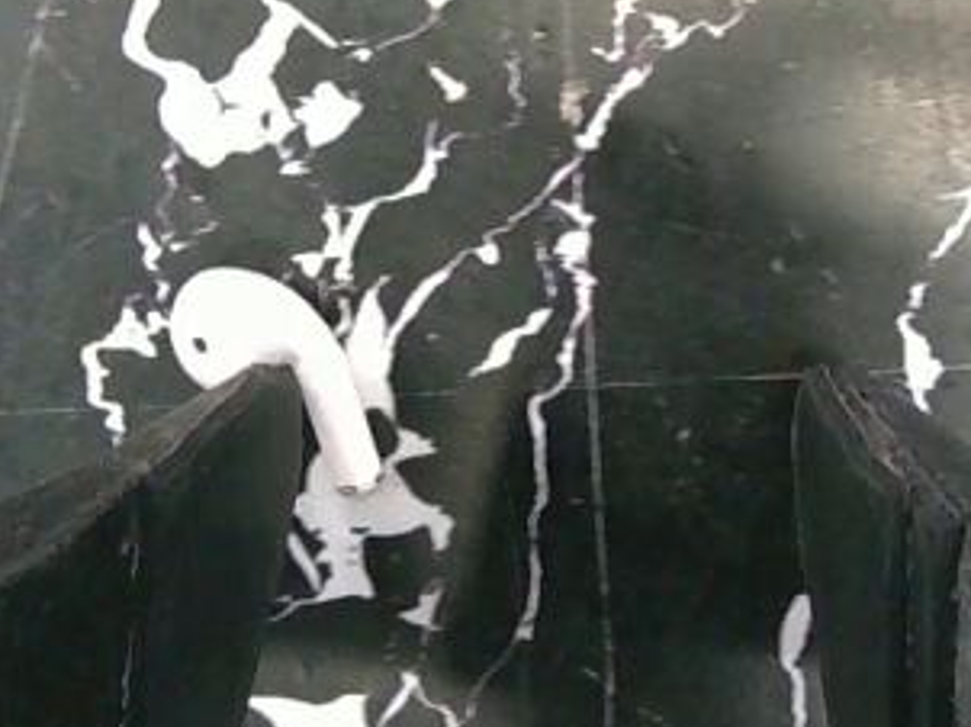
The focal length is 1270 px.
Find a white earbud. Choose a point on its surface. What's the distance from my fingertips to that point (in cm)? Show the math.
Where the fingertips would meet: at (544, 389), depth ≈ 14.9 cm
White earbud: at (236, 316), depth ≈ 15.8 cm
Ahead = object depth - fingertip depth = 15.8 - 14.9 = 0.9 cm
Right of the fingertips ≈ -3.9 cm
Down from the fingertips ≈ -0.8 cm
Total distance = √(ahead² + right² + down²) = √(0.9² + (-3.9)² + (-0.8)²) = 4.1 cm
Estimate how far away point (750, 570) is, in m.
0.157
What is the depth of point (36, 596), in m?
0.079
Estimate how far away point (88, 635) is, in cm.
8.5
